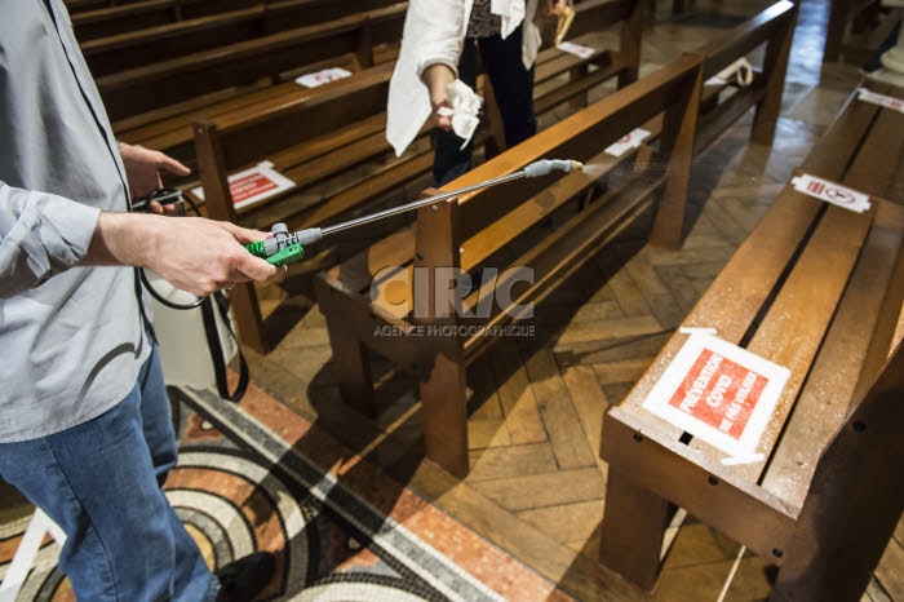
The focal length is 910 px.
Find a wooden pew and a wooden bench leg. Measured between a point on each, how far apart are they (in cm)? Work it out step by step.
Wooden pew: pixel (503, 234), depth ~ 225.2 cm
Wooden bench leg: pixel (446, 412), depth ~ 206.9 cm
Offset across the image ~ 44.3 cm
Depth offset = 225.2 - 206.9 = 18.3 cm
Distance = sqrt(offset across the image**2 + depth offset**2) = sqrt(44.3**2 + 18.3**2) = 47.9 cm
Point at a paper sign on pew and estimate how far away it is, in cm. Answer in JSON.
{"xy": [718, 393], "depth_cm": 179.0}
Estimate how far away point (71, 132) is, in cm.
129.6
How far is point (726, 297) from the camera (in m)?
2.028
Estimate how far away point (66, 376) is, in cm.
133.1
